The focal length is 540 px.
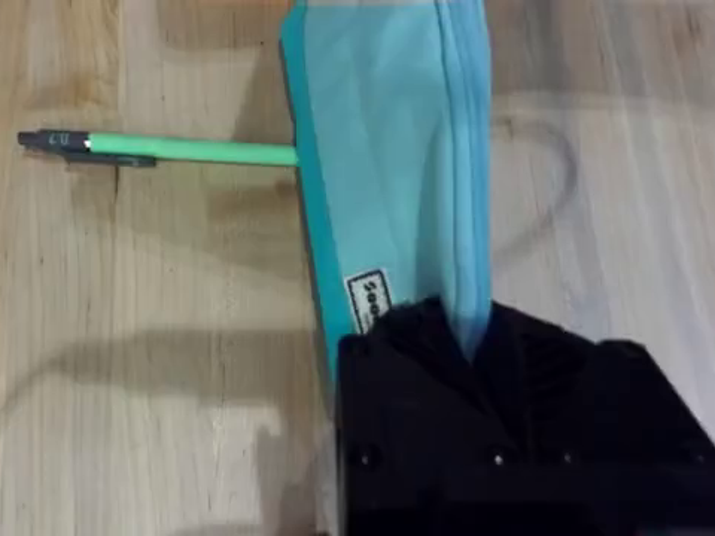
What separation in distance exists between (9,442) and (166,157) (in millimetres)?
150

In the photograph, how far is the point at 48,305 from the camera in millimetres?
248

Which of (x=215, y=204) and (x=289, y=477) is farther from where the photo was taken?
(x=215, y=204)

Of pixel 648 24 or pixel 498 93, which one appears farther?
pixel 648 24

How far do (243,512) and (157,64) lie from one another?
0.229 m

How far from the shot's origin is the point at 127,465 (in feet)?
0.784

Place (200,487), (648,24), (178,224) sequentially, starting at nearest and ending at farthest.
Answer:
(200,487) < (178,224) < (648,24)

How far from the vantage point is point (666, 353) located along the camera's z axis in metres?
0.292

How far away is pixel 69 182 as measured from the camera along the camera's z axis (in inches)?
10.33

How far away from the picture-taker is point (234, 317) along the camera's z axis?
26.1cm

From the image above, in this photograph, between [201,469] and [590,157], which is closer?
[201,469]

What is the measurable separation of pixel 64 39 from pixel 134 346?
16.7 centimetres

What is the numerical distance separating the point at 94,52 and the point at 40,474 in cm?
21.0

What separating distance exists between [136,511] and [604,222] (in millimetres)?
277

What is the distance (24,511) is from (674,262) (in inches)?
13.55

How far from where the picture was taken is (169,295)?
0.847 ft

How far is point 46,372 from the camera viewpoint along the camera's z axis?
9.53 inches

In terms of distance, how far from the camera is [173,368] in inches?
9.88

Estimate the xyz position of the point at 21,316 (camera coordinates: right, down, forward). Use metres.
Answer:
(-0.157, 0.023, 0.246)

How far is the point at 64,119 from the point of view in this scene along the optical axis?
0.269 meters

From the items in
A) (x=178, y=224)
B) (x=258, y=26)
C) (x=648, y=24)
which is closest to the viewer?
(x=178, y=224)

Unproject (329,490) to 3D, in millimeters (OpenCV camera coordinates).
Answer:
(-13, 104, 251)

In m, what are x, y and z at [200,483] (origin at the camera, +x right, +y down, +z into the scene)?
(-0.071, 0.098, 0.242)
